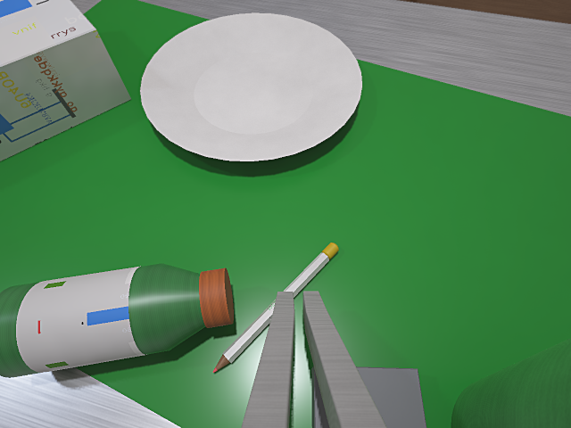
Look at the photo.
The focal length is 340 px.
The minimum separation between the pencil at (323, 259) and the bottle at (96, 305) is 1.0 cm.
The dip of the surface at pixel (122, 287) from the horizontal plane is 14°.
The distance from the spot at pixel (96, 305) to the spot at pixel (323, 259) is 12.5 cm.
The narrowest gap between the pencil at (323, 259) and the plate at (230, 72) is 6.8 cm.
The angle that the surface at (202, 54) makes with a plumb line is 67°.
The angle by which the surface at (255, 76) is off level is 0°.
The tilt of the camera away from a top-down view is 30°.
